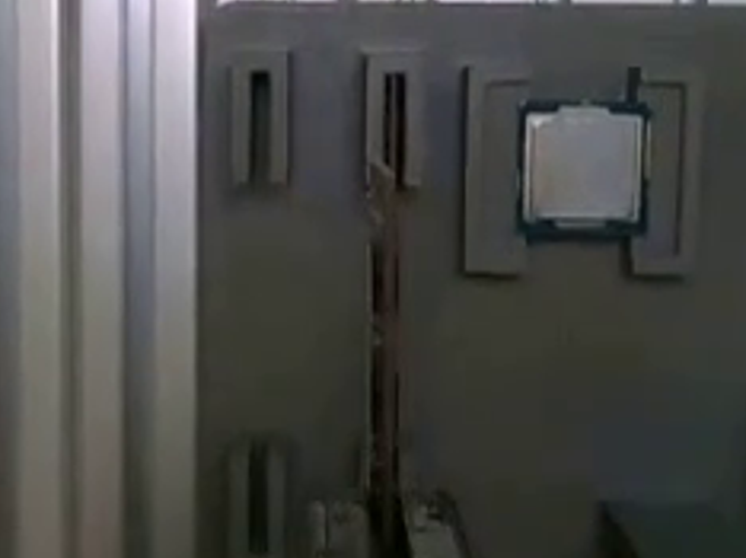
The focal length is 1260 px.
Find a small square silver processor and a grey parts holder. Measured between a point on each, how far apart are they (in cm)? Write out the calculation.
Small square silver processor: at (581, 151), depth ≈ 34.5 cm
Grey parts holder: at (588, 358), depth ≈ 36.2 cm
Gap in the image plane ≈ 5.9 cm
Depth gap = 36.2 − 34.5 = 1.7 cm
Total distance = √(gap in the image plane² + depth gap²) = √(5.9² + 1.7²) = 6.1 cm
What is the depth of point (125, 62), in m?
0.362
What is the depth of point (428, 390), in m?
0.363
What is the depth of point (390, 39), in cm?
35.3
